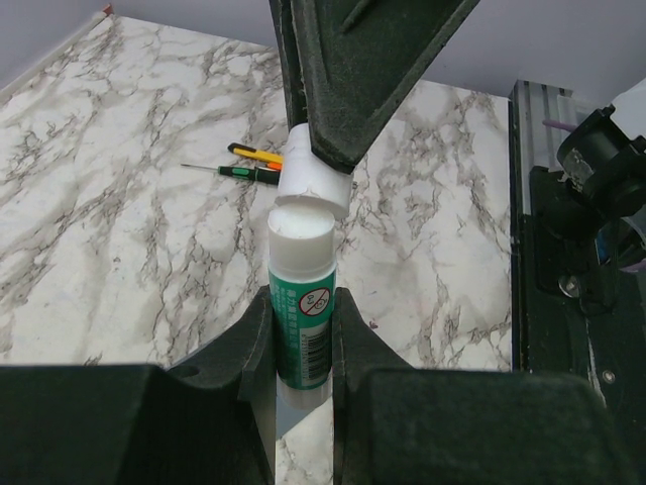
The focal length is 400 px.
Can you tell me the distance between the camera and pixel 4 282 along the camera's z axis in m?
0.392

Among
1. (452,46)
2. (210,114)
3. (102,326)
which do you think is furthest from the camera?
(452,46)

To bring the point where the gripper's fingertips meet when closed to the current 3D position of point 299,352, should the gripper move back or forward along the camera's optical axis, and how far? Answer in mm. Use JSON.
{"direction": "back", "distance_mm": 31}

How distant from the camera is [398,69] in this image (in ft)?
0.349

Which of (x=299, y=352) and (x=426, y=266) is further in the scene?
(x=426, y=266)

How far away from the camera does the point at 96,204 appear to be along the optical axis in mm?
457

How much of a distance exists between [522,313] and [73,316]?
453mm

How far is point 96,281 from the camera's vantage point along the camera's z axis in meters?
0.400

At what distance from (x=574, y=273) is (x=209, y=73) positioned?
0.582 meters

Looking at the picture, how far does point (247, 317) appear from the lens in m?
0.109

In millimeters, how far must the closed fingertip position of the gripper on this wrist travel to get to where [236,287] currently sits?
275

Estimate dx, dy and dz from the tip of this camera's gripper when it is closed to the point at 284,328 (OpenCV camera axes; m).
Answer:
(-0.004, 0.002, -0.046)

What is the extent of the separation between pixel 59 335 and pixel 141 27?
0.567 m

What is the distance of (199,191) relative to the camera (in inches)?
18.86

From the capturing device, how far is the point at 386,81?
10.5cm

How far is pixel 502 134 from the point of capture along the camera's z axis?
23.03 inches

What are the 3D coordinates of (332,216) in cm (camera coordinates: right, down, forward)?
(0.2, -0.8, 10.3)

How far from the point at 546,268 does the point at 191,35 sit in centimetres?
66.2

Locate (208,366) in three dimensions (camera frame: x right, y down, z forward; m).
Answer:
(-0.023, 0.023, 0.077)

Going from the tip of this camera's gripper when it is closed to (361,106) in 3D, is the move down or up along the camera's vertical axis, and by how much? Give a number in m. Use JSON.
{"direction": "up", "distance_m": 0.055}

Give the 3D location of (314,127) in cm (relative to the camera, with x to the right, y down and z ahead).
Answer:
(-0.3, -3.0, 9.8)

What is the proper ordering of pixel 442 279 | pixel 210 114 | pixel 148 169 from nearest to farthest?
pixel 442 279, pixel 148 169, pixel 210 114

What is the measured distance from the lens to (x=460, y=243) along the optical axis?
0.464 meters

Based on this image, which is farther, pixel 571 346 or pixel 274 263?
pixel 571 346

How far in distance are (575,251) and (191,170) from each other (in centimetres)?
47.4

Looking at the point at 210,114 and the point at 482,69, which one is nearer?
the point at 210,114

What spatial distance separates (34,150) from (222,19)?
383 millimetres
